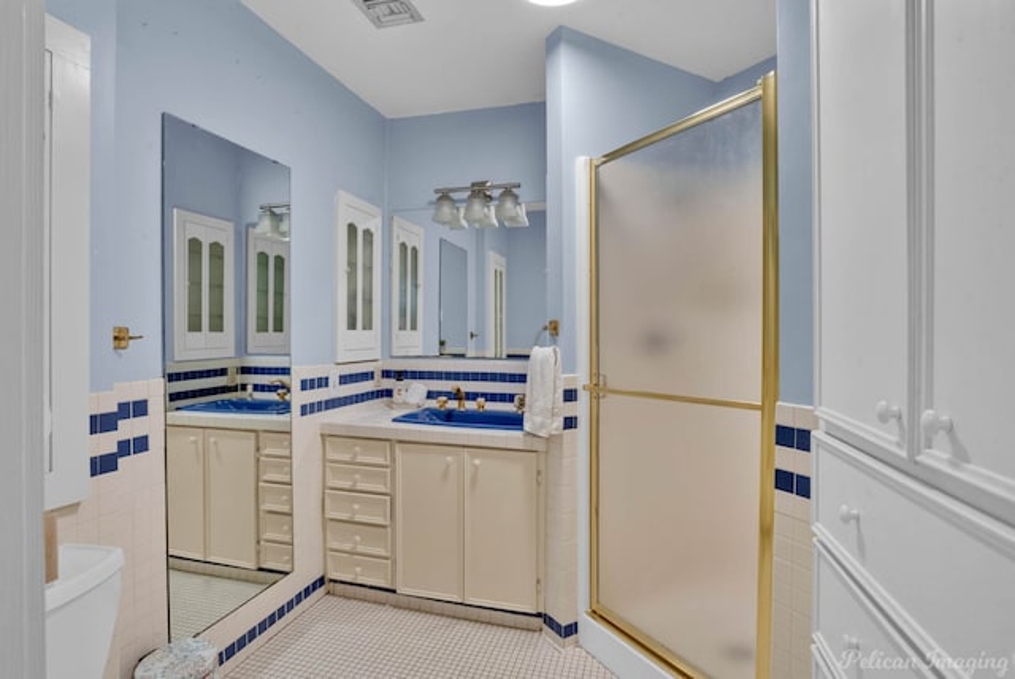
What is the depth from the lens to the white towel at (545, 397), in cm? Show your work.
Opposite edges: (543, 346), (543, 437)
True size across the line of sight ≈ 38.8 cm
Size in the image = 437 - 346 = 91 px
Focal length ≈ 510 px
Depth = focal length · true size / size in the image = 510 · 38.8 / 91 = 217.5 cm
